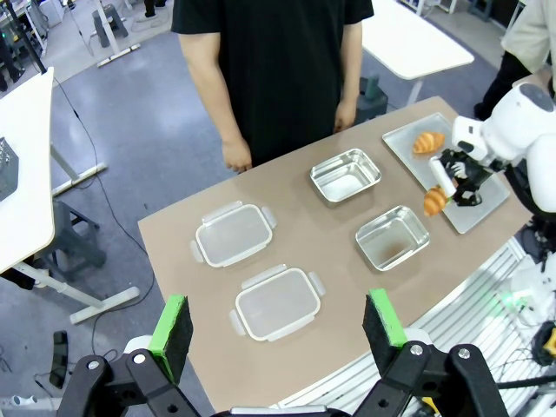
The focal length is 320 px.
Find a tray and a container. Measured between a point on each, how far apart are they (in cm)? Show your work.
Tray: pixel (350, 173), depth ≈ 92.4 cm
Container: pixel (396, 234), depth ≈ 82.1 cm
Gap across the image ≈ 20.9 cm
Depth gap = 92.4 − 82.1 = 10.3 cm
Distance = √(gap across the image² + depth gap²) = √(20.9² + 10.3²) = 23.3 cm
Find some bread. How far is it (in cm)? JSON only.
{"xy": [429, 142], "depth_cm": 92.4}
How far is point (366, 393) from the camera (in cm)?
75.4
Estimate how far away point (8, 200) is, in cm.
89.9
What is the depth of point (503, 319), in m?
0.821
